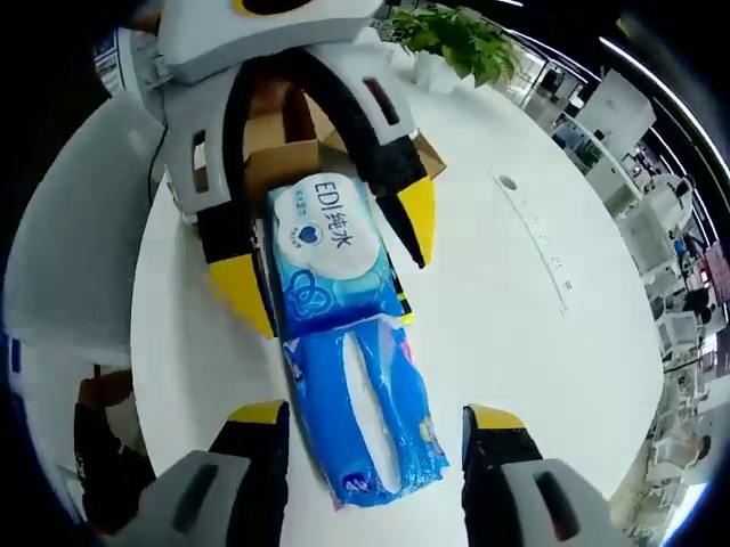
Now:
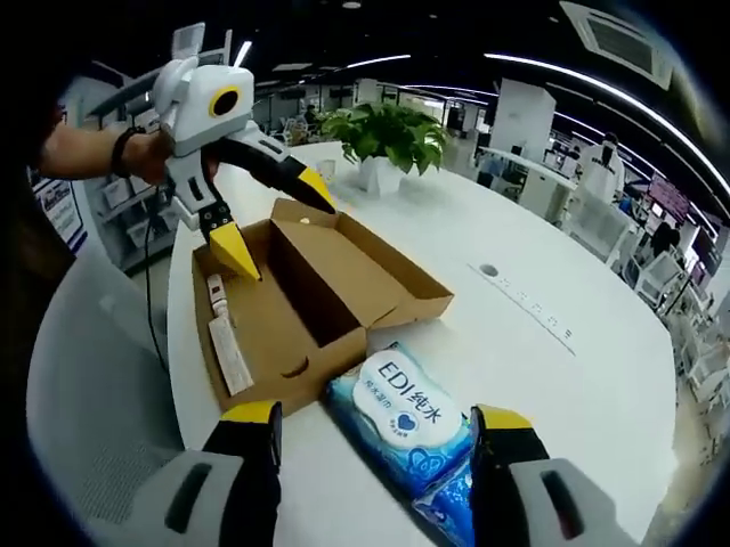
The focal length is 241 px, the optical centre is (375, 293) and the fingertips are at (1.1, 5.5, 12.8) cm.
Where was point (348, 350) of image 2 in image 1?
[298, 161]
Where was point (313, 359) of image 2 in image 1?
[256, 155]
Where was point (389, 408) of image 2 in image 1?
[301, 216]
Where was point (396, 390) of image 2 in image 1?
[320, 204]
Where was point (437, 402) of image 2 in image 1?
[355, 231]
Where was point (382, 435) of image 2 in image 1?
[278, 240]
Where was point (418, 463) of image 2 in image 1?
[299, 287]
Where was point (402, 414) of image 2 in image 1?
[309, 225]
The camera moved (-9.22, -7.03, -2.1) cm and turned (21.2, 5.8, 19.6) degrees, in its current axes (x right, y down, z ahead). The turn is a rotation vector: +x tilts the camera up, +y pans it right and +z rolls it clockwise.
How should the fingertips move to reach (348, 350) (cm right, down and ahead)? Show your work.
Match in image 1: (298, 161)
Lens distortion: too large to triangulate
Depth by eye: about 23.1 cm
Right of the camera = (x - centre x) * depth / focal length = (348 - 375) * 23.1 / 241 = -2.6 cm
Down from the camera = (y - centre y) * depth / focal length = (350 - 293) * 23.1 / 241 = 5.5 cm
From the fingertips = (right, down, depth) - fingertips = (-2.6, 5.5, 23.1) - (1.1, 5.5, 12.8) = (-3.7, 0.0, 10.3) cm
Between the fingers? no
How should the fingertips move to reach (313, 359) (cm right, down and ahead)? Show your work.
Match in image 1: (256, 155)
Lens distortion: too large to triangulate
Depth by eye: about 20.2 cm
Right of the camera: about -5.5 cm
Down from the camera: about 5.8 cm
From the fingertips = (right, down, depth) - fingertips = (-5.5, 5.8, 20.2) - (1.1, 5.5, 12.8) = (-6.6, 0.3, 7.4) cm
Between the fingers? no
